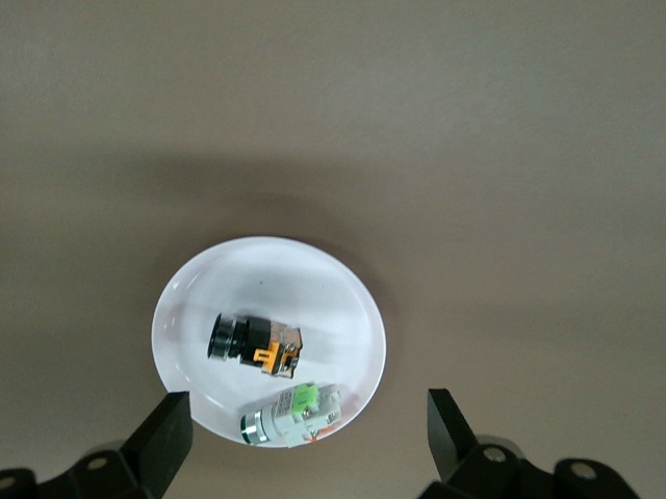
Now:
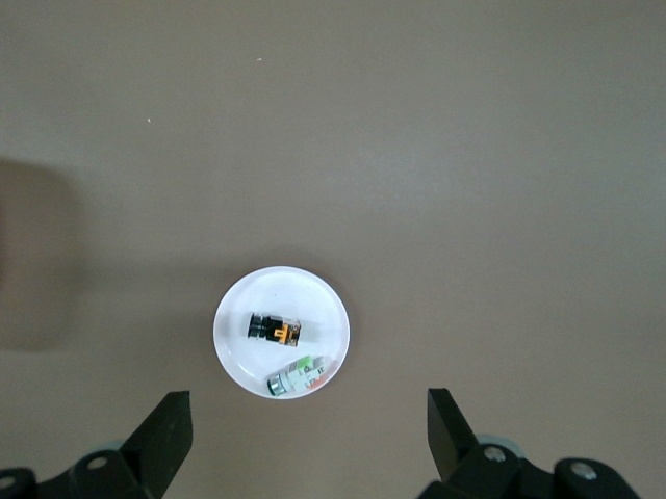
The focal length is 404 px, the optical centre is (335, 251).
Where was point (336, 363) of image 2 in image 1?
[358, 399]
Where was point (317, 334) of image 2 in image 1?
[330, 351]
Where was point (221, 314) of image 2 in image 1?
[166, 308]
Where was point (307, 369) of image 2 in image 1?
[308, 414]
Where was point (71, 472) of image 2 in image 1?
on the gripper
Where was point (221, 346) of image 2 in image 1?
[166, 359]
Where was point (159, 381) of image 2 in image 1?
[72, 398]
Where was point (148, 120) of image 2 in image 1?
out of view
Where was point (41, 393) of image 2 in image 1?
out of view
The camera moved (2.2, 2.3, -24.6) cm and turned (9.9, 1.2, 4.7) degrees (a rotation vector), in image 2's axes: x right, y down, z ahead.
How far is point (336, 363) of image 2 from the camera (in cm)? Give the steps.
Same point in image 1: (358, 399)
Lens distortion: small
Corrected for the turn = (358, 399) rotated by (-9.9, -1.2, -4.7) degrees = (367, 482)
Shift in y = 482 − 363 = 119 px
Pixels from centre = 482 − 251 = 231 px
Depth = (focal length × move down − pixels from centre × move ahead) / shift = (404 × 2.3 − 231 × (-24.6)) / 119 = (929.2 − (-5682.6)) / 119 = 6611.8 / 119 = 55.6 cm
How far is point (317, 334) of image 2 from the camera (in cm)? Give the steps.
Same point in image 1: (330, 351)
Lens distortion: small
Corrected for the turn = (330, 351) rotated by (-9.9, -1.2, -4.7) degrees = (333, 430)
Shift in y = 430 − 334 = 96 px
Pixels from centre = 430 − 251 = 179 px
Depth = (focal length × move down − pixels from centre × move ahead) / shift = (404 × 2.3 − 179 × (-24.6)) / 96 = (929.2 − (-4403.4)) / 96 = 5332.6 / 96 = 55.5 cm
